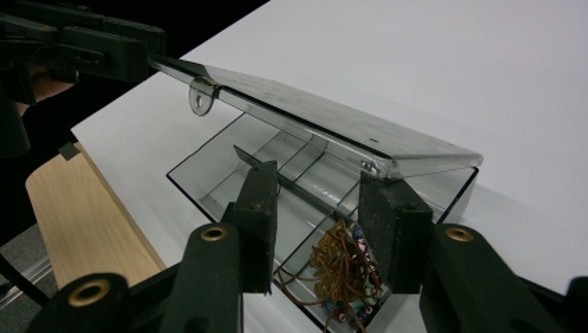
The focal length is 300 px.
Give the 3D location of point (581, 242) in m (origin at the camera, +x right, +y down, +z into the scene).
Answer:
(0.167, 0.044, 0.174)

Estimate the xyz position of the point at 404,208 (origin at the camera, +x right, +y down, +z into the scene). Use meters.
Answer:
(0.027, 0.010, 0.074)

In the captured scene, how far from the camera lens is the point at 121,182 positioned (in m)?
0.323

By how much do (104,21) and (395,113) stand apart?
240 millimetres

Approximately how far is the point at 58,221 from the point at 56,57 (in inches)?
9.95

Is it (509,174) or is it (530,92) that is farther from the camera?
(530,92)

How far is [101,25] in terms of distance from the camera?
0.649ft

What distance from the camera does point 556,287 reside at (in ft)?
0.532

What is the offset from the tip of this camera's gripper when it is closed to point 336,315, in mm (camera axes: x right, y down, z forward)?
(16, 79, 60)

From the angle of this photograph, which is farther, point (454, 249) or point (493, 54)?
point (493, 54)

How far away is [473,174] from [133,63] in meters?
0.201

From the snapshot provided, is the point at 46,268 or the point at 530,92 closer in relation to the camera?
the point at 530,92

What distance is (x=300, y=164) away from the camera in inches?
10.08

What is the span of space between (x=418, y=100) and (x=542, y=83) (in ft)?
0.334

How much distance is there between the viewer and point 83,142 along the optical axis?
1.325 ft

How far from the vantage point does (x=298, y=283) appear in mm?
196

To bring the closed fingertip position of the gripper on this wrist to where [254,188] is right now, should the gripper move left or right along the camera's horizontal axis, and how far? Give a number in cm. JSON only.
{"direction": "left", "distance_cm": 2.1}

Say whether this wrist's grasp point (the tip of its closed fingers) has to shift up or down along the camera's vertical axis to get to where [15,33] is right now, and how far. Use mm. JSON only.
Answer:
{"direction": "up", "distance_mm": 75}

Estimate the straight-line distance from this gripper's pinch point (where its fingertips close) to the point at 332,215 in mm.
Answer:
96

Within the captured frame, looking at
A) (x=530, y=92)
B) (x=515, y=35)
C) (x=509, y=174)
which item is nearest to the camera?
(x=509, y=174)

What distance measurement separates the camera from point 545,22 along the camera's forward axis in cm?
31.5

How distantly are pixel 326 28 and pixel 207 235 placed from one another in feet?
1.401

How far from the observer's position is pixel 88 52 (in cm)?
16.2

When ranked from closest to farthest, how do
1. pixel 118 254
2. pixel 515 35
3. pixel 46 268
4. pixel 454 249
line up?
pixel 454 249, pixel 118 254, pixel 515 35, pixel 46 268

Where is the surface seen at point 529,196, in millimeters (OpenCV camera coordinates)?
(157, 20, 199)

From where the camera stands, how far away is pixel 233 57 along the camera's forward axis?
1.489 ft

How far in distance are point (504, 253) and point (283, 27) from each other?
1.413ft
